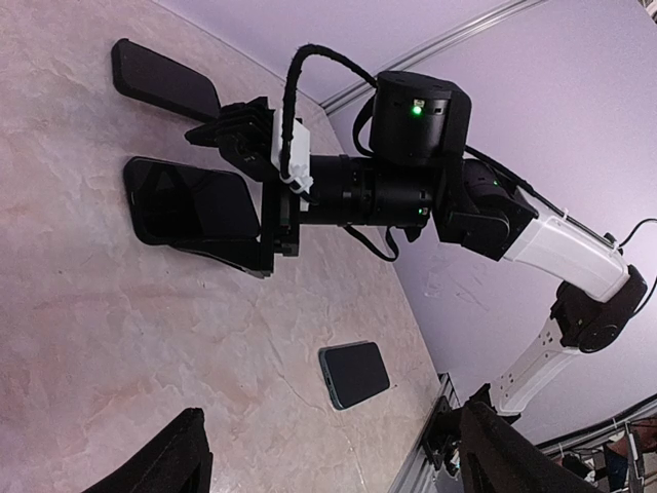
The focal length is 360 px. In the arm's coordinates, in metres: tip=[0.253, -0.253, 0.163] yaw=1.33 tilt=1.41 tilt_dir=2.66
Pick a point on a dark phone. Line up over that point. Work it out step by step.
Dark phone: at (149, 77)
Going straight down, the gripper lands at: (106, 456)
Gap right in the picture ~ -0.119 m (as if seen from straight overhead; perspective puts the point's pixel right of the landing spot)
Gap up in the picture ~ 0.311 m
Picture right, in the arm's axes = (cos(yaw), sin(yaw)) = (cos(1.33), sin(1.33)) = (0.238, 0.971)
Picture up, in the arm's axes = (-sin(yaw), cos(yaw)) = (-0.971, 0.238)
Move = gap right * picture right + gap up * picture up = -0.119 * (0.238, 0.971) + 0.311 * (-0.971, 0.238) = (-0.330, -0.042) m
New position = tip + move = (0.253, -0.253) + (-0.330, -0.042) = (-0.077, -0.295) m
Length of the move = sqrt((-0.330)**2 + (-0.042)**2) = 0.333 m
Lined up already (within 0.02 m)? 0.333 >= 0.02, so no
